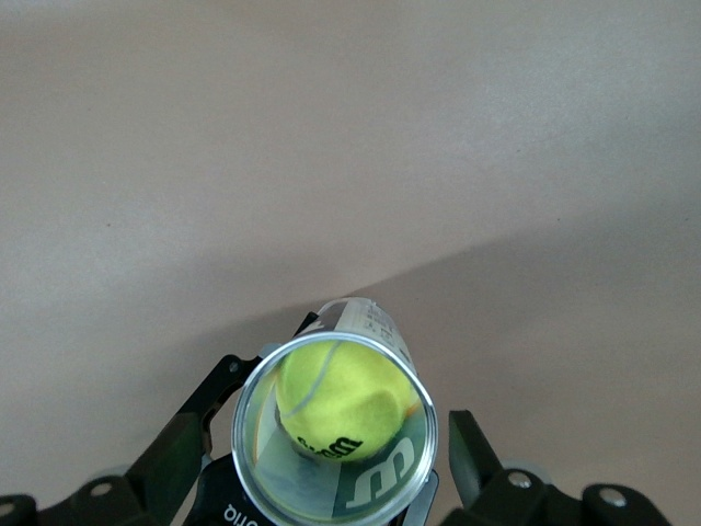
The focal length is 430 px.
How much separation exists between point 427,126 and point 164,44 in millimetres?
219

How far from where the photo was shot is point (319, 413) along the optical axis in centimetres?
18.8

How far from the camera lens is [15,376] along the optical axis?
0.38 meters

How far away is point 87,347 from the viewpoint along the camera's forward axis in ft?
1.23

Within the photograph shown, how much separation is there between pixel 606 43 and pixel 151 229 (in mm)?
390

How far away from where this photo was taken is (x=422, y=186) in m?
0.34

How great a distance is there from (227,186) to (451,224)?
0.19m

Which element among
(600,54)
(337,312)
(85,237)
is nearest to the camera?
(337,312)

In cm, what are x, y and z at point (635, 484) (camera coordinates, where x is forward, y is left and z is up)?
(36.9, -24.9, -19.4)

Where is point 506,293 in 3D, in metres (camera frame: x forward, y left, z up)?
(0.351, -0.127, -0.024)

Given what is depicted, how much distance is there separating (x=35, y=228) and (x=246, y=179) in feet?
0.63

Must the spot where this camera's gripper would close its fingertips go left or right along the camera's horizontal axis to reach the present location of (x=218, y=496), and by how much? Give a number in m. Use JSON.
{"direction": "left", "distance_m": 0.053}

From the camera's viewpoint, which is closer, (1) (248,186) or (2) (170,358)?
(1) (248,186)

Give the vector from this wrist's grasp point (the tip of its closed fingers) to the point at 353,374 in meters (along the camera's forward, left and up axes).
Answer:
(0.025, -0.011, 0.011)

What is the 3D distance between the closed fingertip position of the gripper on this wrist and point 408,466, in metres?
0.05

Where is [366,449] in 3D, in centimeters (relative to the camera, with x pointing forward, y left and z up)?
(19.5, -0.6, -8.5)

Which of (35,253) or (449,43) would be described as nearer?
(449,43)

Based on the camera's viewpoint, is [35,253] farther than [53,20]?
Yes

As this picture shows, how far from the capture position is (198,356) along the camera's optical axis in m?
0.37

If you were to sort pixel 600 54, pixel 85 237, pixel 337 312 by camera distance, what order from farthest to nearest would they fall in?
1. pixel 85 237
2. pixel 600 54
3. pixel 337 312

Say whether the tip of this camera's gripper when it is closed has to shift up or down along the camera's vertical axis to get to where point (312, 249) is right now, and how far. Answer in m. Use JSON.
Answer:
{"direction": "up", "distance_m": 0.073}

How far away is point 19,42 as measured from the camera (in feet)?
1.11

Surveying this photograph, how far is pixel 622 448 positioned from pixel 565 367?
9.1 cm

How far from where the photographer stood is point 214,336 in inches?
14.50

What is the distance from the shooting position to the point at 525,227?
34.2 centimetres

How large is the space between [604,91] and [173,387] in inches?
17.02

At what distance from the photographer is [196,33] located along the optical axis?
332mm
